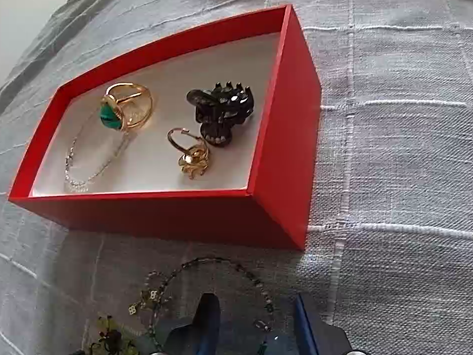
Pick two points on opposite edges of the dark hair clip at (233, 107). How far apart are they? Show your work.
Real size ~ 2.3 cm
Opposite edges: (197, 122), (254, 99)
Size in the image = sqrt((254 - 197)**2 + (122 - 99)**2) = 61 px
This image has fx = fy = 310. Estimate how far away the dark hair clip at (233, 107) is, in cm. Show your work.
Depth = focal length * real size / size in the image = 310 * 2.3 / 61 = 11.7 cm
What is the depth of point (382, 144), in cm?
13.4
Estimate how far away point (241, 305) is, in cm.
13.2
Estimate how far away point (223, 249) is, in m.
0.143
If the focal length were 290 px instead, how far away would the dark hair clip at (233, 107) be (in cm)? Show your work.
Depth = focal length * real size / size in the image = 290 * 2.3 / 61 = 10.9 cm
